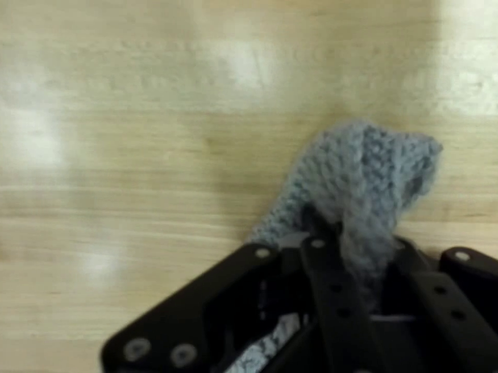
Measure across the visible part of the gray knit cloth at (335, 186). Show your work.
Real span ≈ 4.3 cm
Opposite edges: (296, 164), (397, 221)
Span in pixels = √((397 - 296)² + (221 - 164)²) = 116 px
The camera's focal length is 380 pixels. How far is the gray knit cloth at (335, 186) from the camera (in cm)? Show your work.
Distance = focal length × real span / span in pixels = 380 × 4.3 / 116 = 14.1 cm
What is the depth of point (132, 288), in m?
0.195
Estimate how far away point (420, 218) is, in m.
0.169
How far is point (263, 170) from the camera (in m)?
0.162
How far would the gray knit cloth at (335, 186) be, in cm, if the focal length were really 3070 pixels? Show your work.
Distance = focal length × real span / span in pixels = 3070 × 4.3 / 116 = 113.8 cm
